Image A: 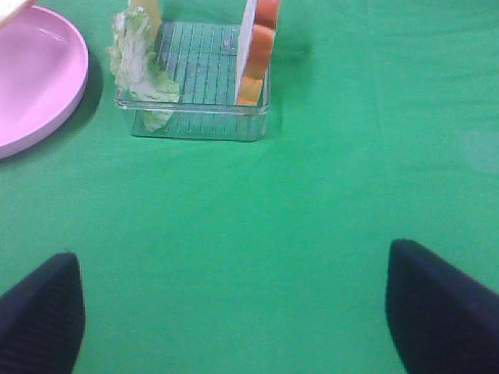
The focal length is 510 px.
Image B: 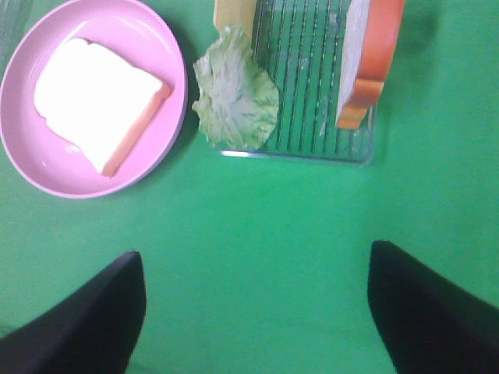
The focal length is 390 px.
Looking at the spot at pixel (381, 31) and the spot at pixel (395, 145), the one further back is the spot at pixel (395, 145).
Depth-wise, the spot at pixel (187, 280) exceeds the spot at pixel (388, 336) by 25.7 cm.
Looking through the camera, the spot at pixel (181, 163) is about 38.5 cm away.
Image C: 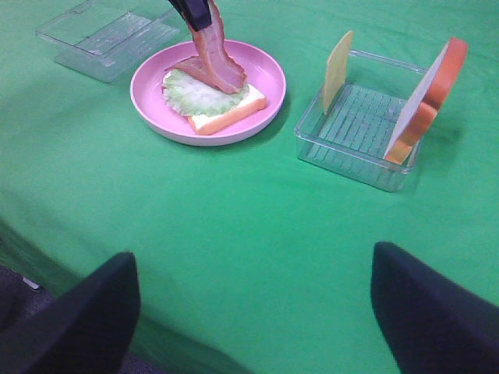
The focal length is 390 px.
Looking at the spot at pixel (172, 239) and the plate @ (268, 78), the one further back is the plate @ (268, 78).
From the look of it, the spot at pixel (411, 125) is 40.9 cm from the camera.
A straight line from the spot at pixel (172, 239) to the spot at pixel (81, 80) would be 30.7 cm long.
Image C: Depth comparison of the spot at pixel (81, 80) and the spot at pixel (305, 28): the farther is the spot at pixel (305, 28).
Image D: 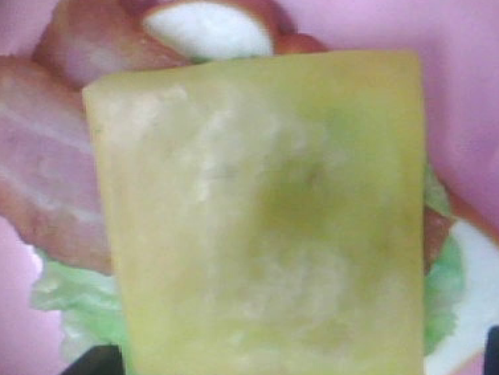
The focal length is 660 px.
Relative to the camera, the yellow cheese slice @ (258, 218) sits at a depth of 15.8 cm.
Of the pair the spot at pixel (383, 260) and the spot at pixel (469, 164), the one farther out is the spot at pixel (469, 164).
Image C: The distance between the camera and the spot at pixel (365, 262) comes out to 38.3 cm.
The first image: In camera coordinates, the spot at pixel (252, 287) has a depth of 37.8 cm.
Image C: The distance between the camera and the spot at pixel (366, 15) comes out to 69.2 cm.
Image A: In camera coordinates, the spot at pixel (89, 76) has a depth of 50.0 cm.
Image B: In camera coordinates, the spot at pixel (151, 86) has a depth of 38.1 cm.
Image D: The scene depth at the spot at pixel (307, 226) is 15.6 cm.
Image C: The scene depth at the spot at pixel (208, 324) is 34.5 cm.
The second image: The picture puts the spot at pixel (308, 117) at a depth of 36.4 cm.
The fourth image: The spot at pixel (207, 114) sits 15.6 cm from the camera.
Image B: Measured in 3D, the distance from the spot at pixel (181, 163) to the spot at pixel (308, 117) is 13.1 cm.
